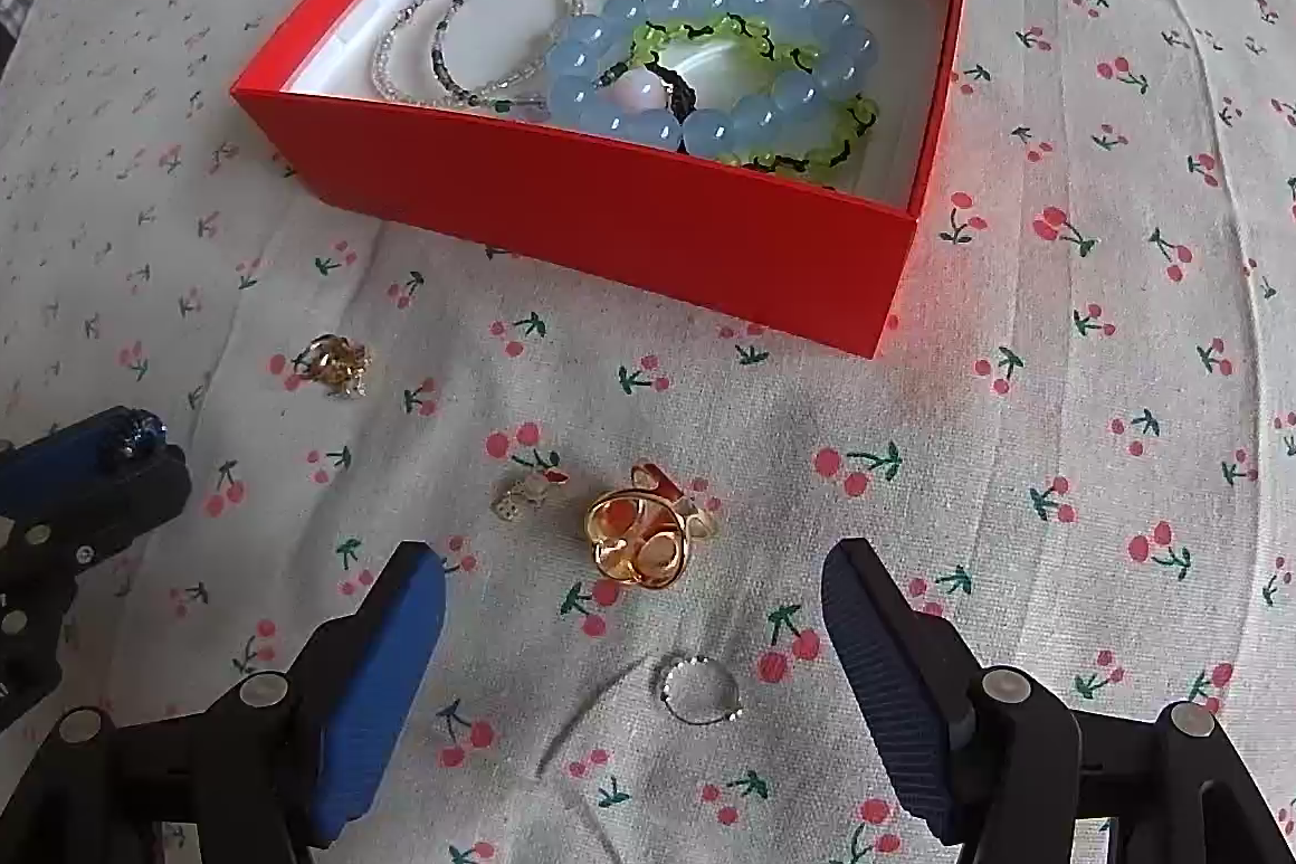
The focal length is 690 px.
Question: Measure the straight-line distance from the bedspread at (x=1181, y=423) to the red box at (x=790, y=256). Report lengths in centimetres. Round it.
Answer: 11 cm

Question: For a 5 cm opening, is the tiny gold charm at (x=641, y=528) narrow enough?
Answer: Yes

